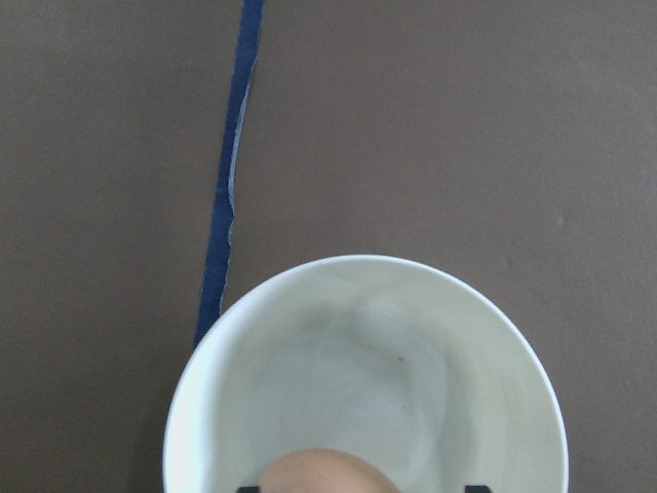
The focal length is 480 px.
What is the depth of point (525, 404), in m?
0.174
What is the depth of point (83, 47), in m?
0.211
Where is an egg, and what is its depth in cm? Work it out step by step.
Pixel: (325, 471)
Opposite edges: (266, 470), (378, 470)
Size in the image = 378 - 266 = 112 px
Physical size ~ 4.2 cm
Depth = focal length * physical size / size in the image = 480 * 4.2 / 112 = 18.0 cm
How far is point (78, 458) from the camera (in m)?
0.187
